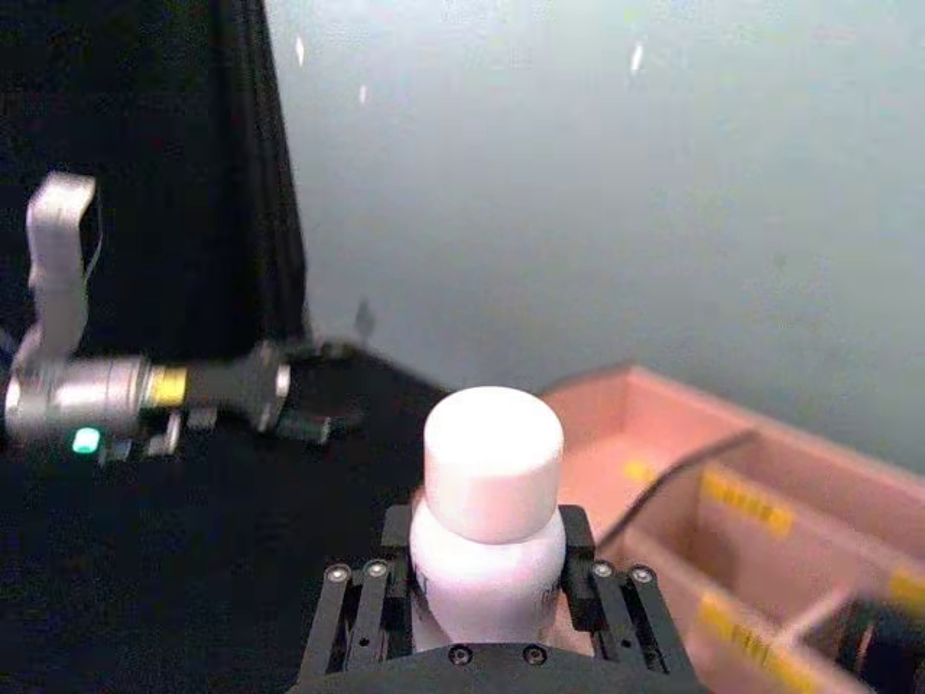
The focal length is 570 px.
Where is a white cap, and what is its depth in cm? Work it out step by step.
Position in the image: (493, 440)
Endpoints: (494, 388), (494, 542)
Size in the image = 542 - 388 = 154 px
Actual size ≈ 3.6 cm
Distance = focal length * actual size / size in the image = 570 * 3.6 / 154 = 13.3 cm
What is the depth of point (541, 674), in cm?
9.8
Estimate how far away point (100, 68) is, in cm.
78.8
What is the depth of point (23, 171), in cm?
76.5
